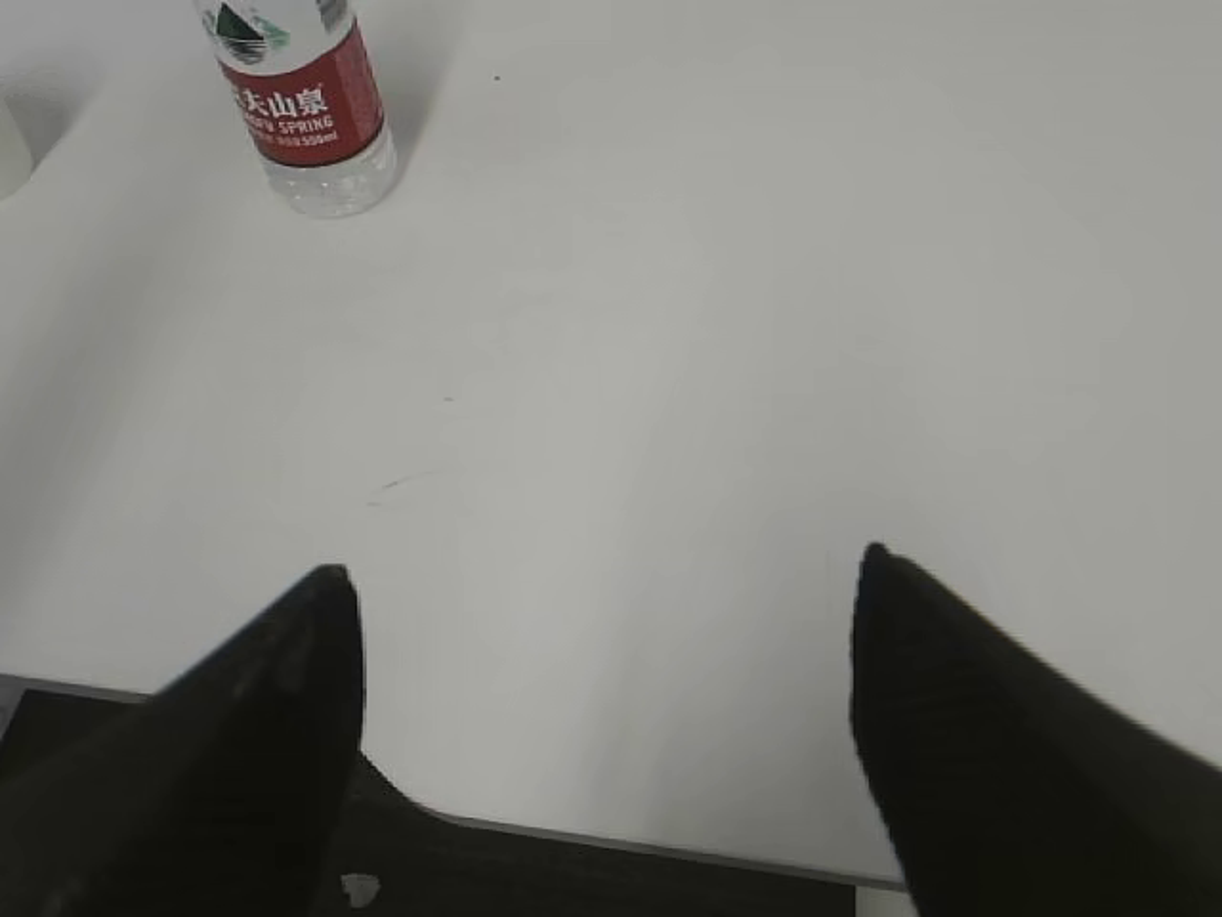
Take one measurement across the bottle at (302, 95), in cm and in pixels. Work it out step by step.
Actual size ≈ 5.7 cm
Opposite edges: (244, 119), (370, 68)
Size in the image = √((370 - 244)² + (119 - 68)²) = 136 px
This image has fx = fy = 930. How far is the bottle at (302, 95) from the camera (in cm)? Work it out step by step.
Depth = focal length × actual size / size in the image = 930 × 5.7 / 136 = 39.0 cm
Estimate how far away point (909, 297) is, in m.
0.414
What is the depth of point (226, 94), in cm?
52.1
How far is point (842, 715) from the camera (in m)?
0.314
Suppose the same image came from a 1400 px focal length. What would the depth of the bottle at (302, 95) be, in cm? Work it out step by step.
Depth = focal length × actual size / size in the image = 1400 × 5.7 / 136 = 58.7 cm
